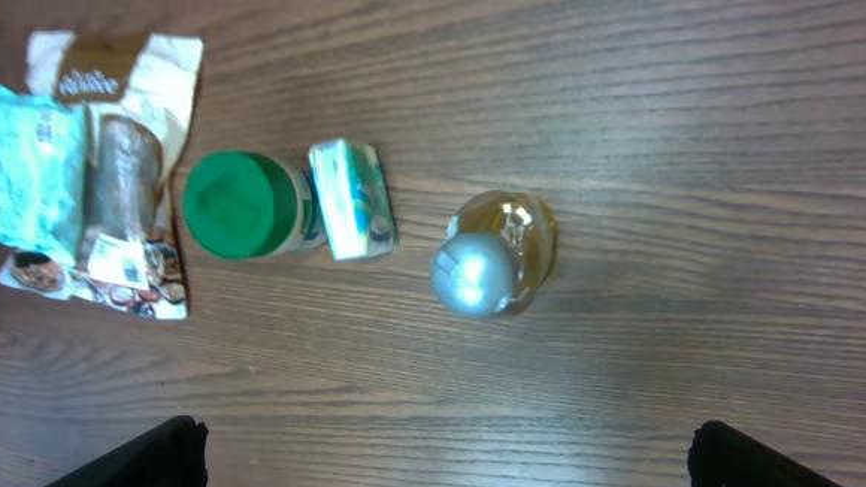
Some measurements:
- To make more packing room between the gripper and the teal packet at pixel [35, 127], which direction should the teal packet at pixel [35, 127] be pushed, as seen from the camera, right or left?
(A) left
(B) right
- A
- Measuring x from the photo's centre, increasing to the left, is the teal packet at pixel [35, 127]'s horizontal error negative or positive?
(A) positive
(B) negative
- A
